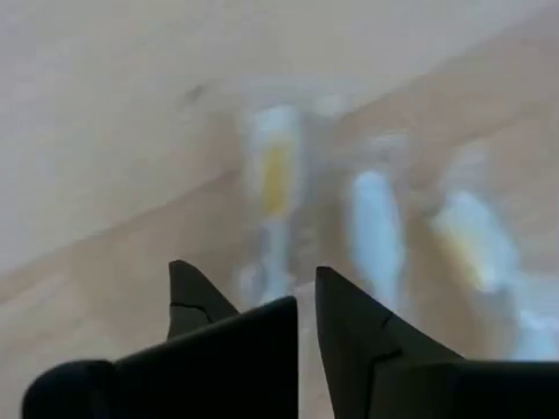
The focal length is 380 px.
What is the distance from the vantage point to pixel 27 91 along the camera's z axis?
0.115m

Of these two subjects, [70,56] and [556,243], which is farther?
[556,243]

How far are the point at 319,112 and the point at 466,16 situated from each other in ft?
0.191

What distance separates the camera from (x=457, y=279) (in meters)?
0.141

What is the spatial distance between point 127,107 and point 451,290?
0.429 feet

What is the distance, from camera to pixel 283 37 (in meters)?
0.120

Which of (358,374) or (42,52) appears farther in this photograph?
(42,52)

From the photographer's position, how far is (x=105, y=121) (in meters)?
0.119

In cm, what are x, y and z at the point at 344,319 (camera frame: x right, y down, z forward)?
(1.3, 2.3, 7.8)

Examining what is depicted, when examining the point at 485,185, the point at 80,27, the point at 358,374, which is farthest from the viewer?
the point at 485,185

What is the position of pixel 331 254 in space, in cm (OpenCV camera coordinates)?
(1.8, 1.6, 13.4)

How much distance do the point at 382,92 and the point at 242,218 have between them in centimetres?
6.3

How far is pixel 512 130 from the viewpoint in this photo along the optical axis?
0.133 m

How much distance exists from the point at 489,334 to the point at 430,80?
0.328ft

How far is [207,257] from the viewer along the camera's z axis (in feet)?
0.426

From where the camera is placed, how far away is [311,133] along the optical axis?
0.413ft

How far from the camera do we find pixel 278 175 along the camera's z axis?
127 millimetres

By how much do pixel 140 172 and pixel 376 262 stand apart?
87mm

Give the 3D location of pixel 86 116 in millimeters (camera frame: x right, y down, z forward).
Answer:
(-60, -29, 118)

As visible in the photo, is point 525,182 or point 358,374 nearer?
point 358,374

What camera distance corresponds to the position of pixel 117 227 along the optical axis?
0.410 feet

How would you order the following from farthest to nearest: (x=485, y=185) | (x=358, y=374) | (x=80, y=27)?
(x=485, y=185)
(x=80, y=27)
(x=358, y=374)

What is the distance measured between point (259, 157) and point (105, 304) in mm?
73
